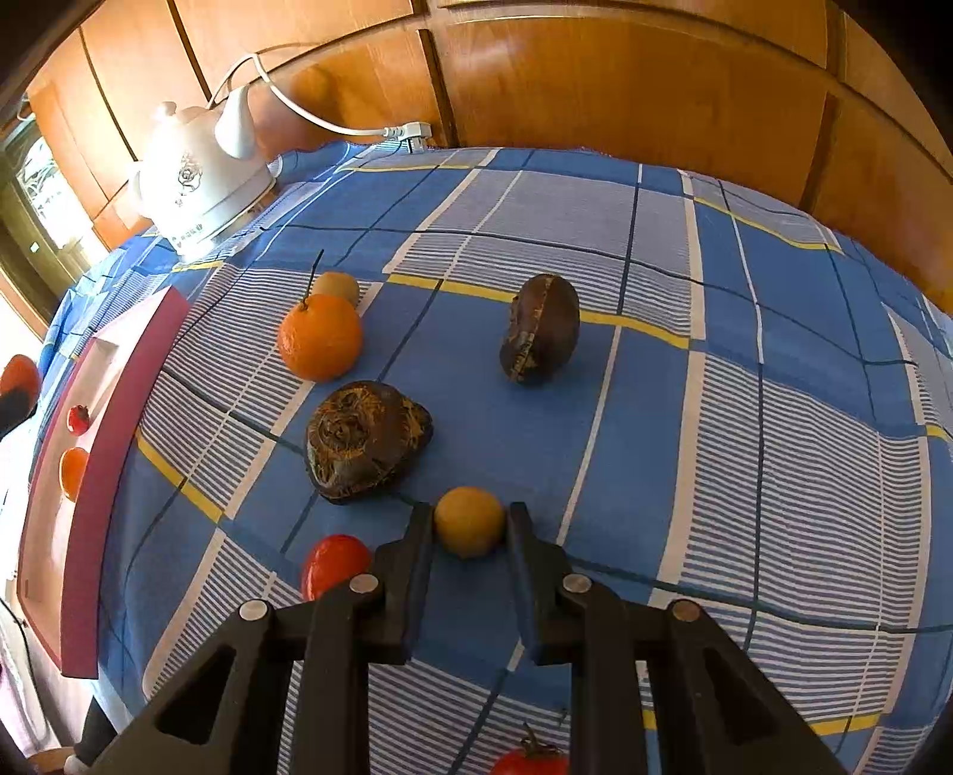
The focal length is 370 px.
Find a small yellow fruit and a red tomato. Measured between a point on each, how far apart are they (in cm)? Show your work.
Small yellow fruit: pixel (469, 520), depth ≈ 10.8 cm
Red tomato: pixel (333, 564), depth ≈ 10.2 cm
Offset across the image ≈ 4.5 cm
Depth offset = 10.8 − 10.2 = 0.6 cm
Total distance = √(offset across the image² + depth offset²) = √(4.5² + 0.6²) = 4.5 cm
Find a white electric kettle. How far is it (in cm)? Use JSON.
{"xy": [196, 185], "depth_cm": 23.1}
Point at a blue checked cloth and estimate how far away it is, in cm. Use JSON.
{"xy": [715, 418], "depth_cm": 12.6}
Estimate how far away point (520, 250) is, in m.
0.191
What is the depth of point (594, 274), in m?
0.174
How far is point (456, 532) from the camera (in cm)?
10.8
